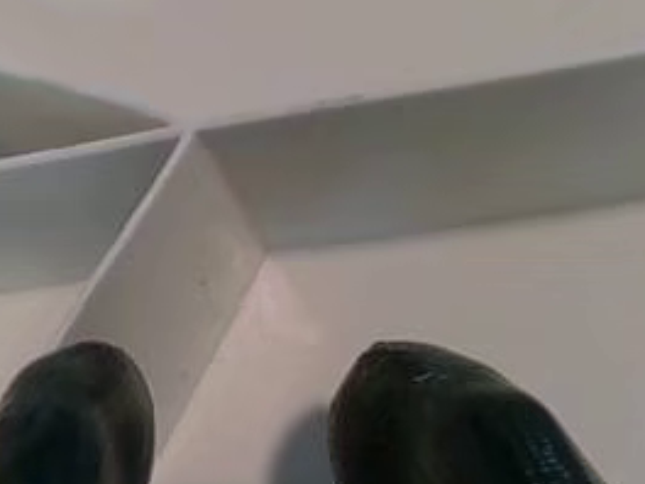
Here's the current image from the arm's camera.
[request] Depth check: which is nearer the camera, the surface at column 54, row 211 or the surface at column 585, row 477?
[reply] the surface at column 585, row 477
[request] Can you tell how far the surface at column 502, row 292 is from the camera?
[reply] 12.4 centimeters
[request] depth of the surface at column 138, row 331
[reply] 11.0 centimeters
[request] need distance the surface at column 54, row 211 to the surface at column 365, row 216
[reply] 3.8 centimeters
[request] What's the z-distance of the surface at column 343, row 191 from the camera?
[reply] 12.0 centimeters
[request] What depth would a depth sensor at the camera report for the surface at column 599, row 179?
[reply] 12.0 centimeters
